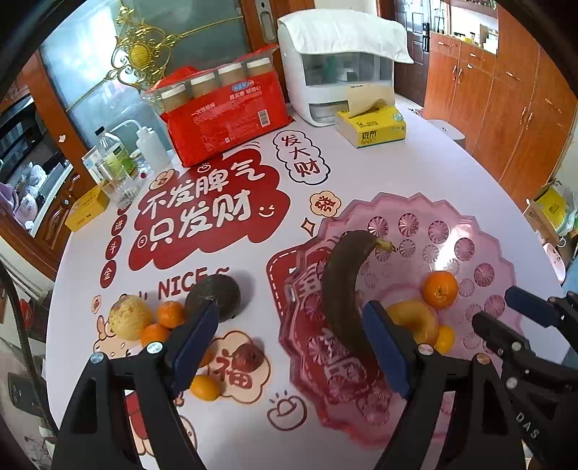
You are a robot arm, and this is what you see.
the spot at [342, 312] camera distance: 19.0 centimetres
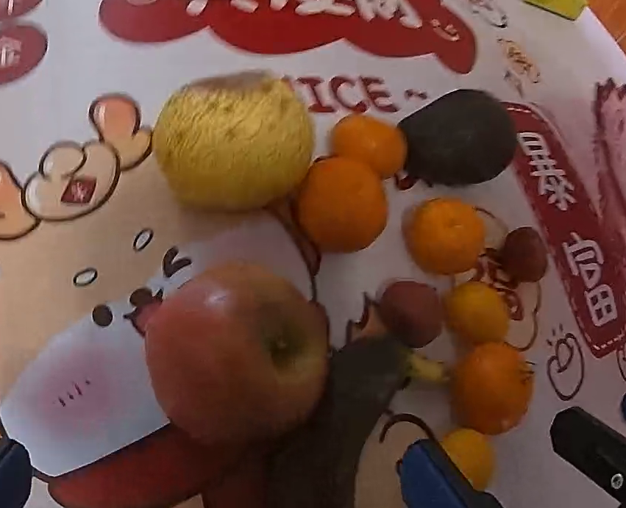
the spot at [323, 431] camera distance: 16.4 centimetres
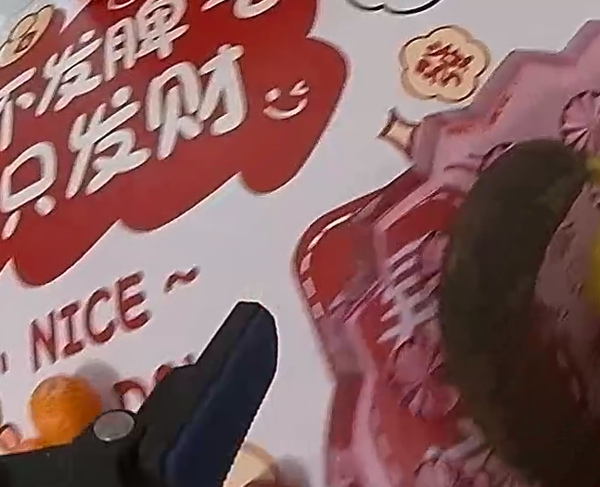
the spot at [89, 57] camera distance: 41.7 centimetres
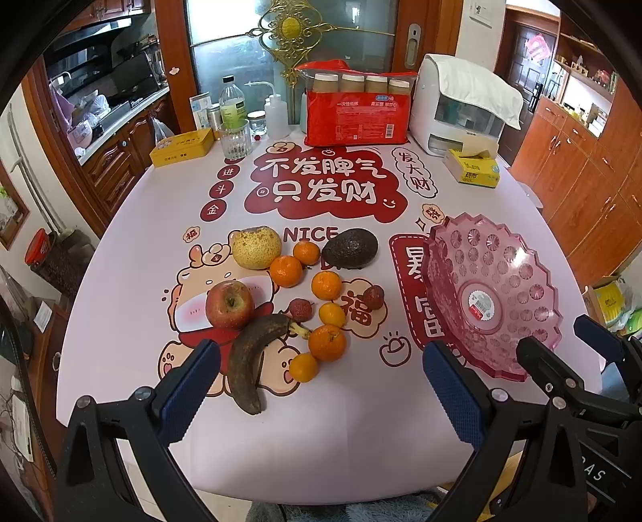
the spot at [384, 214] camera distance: 43.9 centimetres
